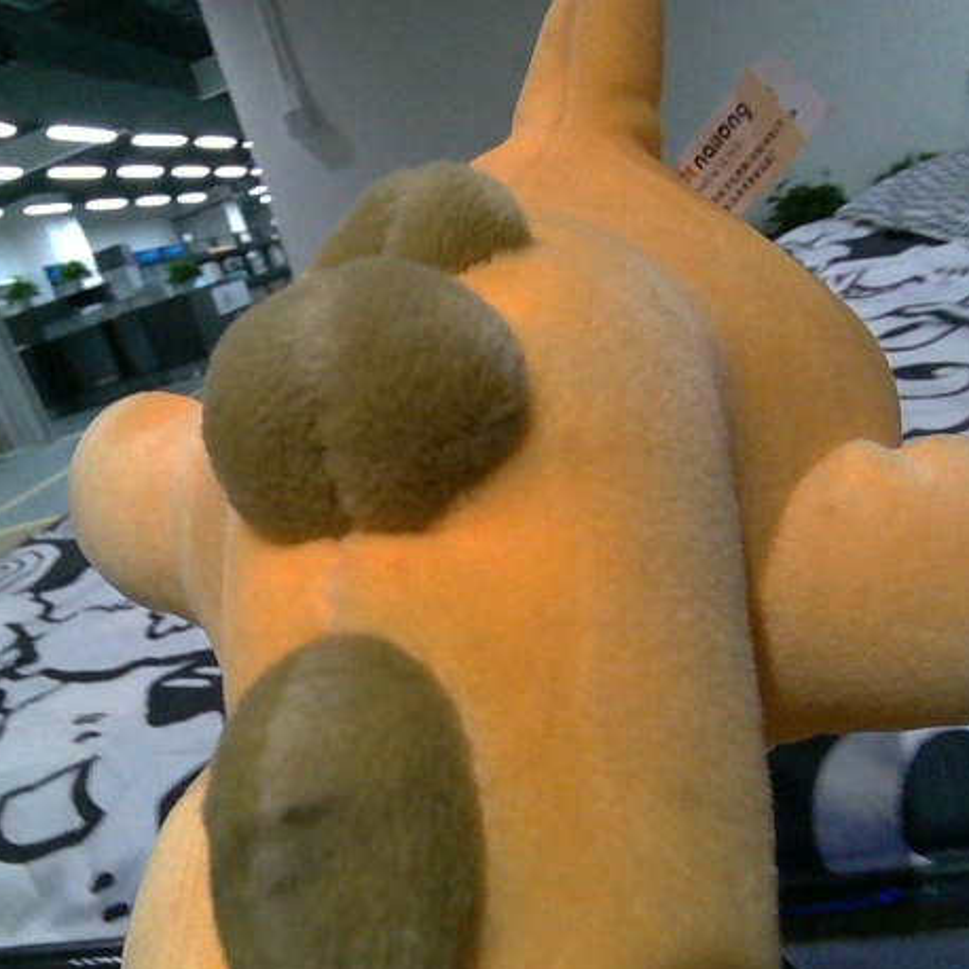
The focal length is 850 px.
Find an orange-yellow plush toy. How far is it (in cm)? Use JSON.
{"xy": [529, 534], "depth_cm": 7.3}
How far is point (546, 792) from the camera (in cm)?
6.3
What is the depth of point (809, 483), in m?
0.11
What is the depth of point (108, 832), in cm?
40.3
